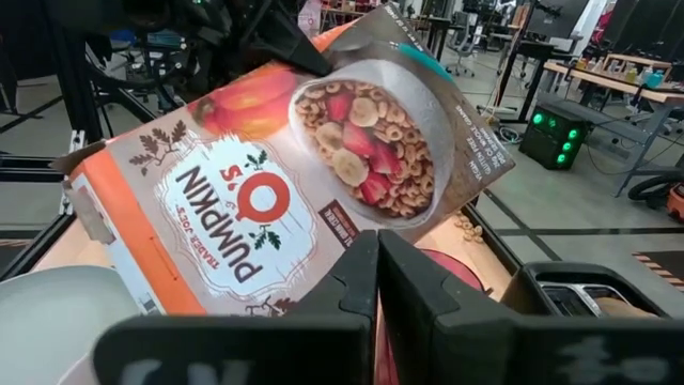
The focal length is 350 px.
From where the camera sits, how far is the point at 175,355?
35 millimetres

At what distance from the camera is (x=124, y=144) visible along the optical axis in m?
0.270

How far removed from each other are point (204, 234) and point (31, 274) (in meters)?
0.327

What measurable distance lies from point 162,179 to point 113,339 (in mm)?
259

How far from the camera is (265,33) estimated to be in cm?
31.5

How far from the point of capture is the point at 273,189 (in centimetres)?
27.6

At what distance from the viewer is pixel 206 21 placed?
314 millimetres

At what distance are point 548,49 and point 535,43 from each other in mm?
140

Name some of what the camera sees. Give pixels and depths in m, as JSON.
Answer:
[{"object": "box", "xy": [267, 183], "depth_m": 0.276}]

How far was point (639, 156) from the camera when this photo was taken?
273.6cm

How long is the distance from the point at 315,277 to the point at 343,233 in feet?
0.132

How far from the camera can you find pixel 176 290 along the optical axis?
251mm

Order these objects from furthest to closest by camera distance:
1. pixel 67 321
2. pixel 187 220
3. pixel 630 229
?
pixel 630 229, pixel 67 321, pixel 187 220

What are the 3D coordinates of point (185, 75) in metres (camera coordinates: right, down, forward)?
(-0.142, -0.104, 0.316)

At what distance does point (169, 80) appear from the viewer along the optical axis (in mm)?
313

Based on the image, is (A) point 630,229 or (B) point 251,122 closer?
(B) point 251,122

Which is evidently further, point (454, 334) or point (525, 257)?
point (525, 257)

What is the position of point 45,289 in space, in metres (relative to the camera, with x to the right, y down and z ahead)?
(-0.360, 0.123, 0.420)
